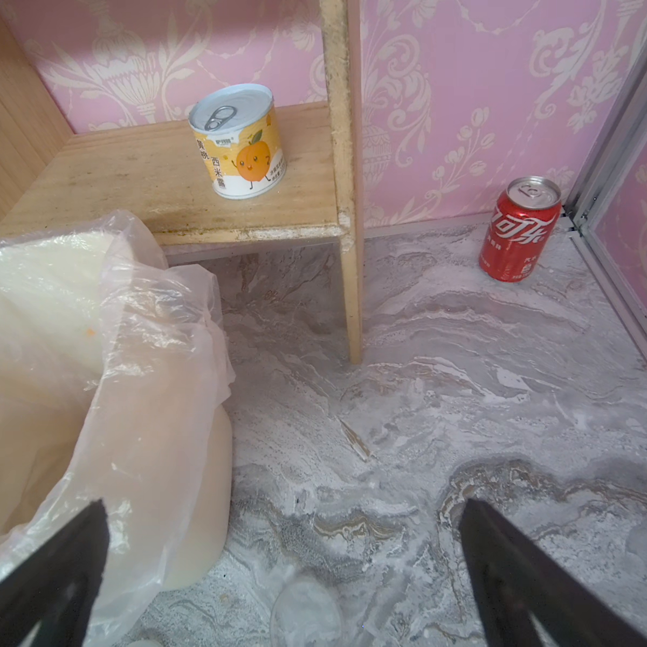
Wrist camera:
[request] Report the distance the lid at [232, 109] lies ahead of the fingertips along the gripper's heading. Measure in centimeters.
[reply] approx. 28.7 centimeters
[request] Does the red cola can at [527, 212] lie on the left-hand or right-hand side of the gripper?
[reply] right
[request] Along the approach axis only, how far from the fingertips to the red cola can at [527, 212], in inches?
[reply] approx. 13.8 inches
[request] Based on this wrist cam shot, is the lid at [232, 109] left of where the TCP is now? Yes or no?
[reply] yes
